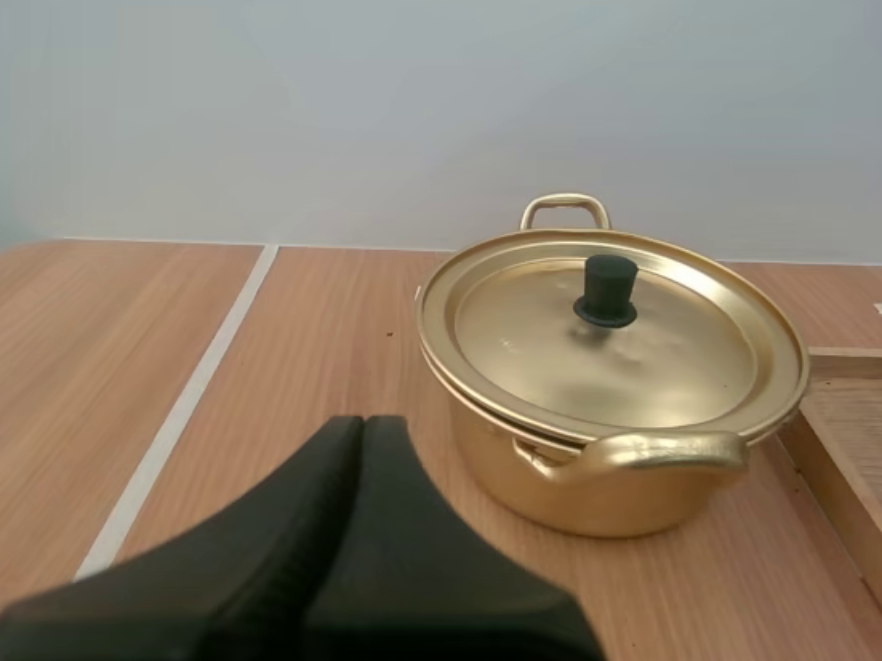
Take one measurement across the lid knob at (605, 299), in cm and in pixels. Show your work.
True span ≈ 3.2 cm
Edge pixels: (604, 327), (607, 255)
Span in the image = sqrt((607 - 604)^2 + (327 - 255)^2) = 72 px
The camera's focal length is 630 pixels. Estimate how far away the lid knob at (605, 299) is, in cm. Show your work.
Distance from the camera = focal length * true span / span in the image = 630 * 3.2 / 72 = 28.0 cm
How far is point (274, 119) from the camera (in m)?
0.453
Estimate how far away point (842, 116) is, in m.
0.431
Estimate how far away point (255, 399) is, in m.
0.344
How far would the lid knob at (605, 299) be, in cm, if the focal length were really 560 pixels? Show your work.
Distance from the camera = focal length * true span / span in the image = 560 * 3.2 / 72 = 24.9 cm
